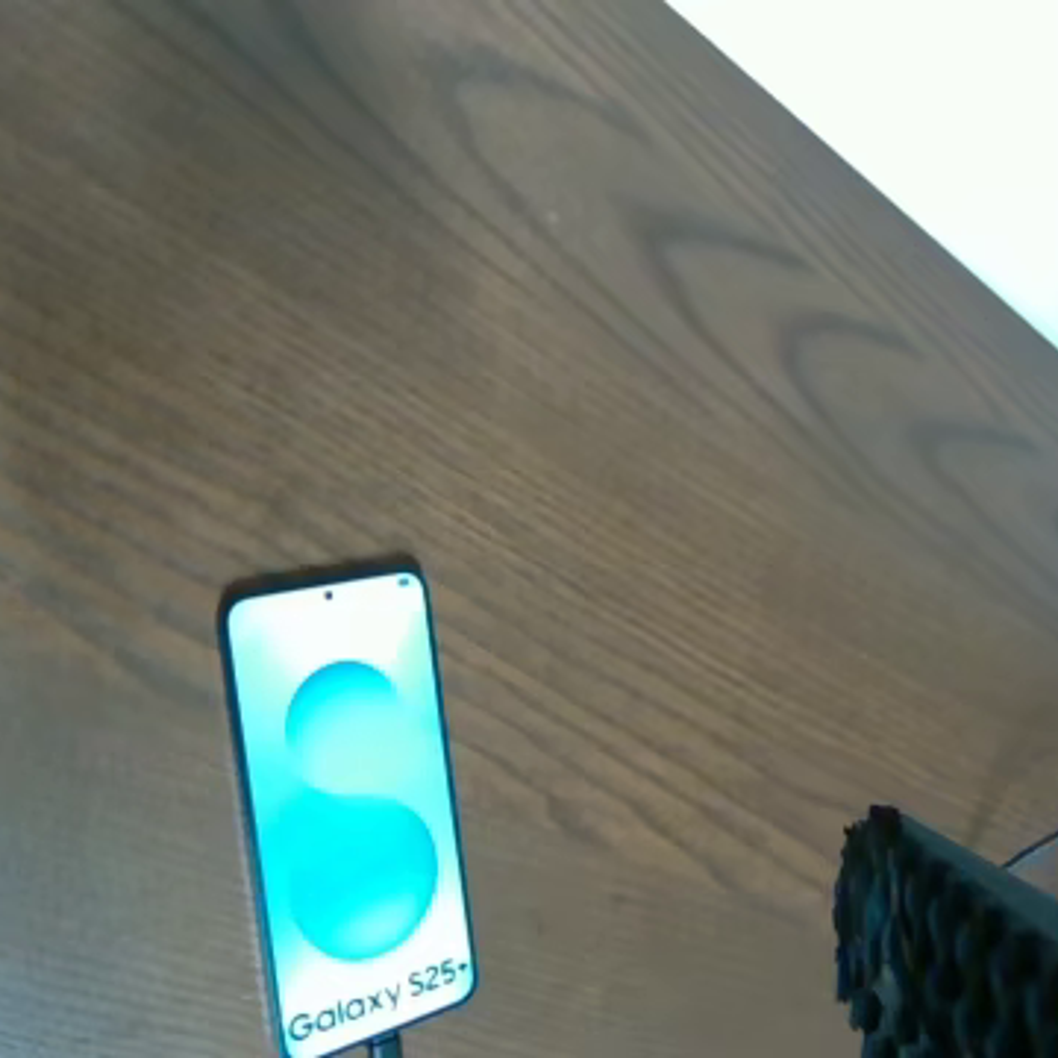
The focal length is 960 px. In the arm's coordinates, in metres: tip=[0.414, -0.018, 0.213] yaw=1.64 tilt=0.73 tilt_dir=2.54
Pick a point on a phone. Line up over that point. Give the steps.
Phone: at (327, 642)
Where the gripper would land: (45, 696)
Error right in the picture ~ 0.088 m
Error up in the picture ~ 0.016 m
Picture right, in the arm's axes = (cos(yaw), sin(yaw)) = (cos(1.64), sin(1.64)) = (-0.069, 0.998)
Picture up, in the arm's axes = (-sin(yaw), cos(yaw)) = (-0.998, -0.069)
Move = error right * picture right + error up * picture up = 0.088 * (-0.069, 0.998) + 0.016 * (-0.998, -0.069) = (-0.022, 0.087) m
Target = tip + move = (0.414, -0.018) + (-0.022, 0.087) = (0.392, 0.069) m
Length of the move = sqrt((-0.022)**2 + 0.087**2) = 0.090 m
Already lined up (within 0.02 m)? 0.090 >= 0.02, so no
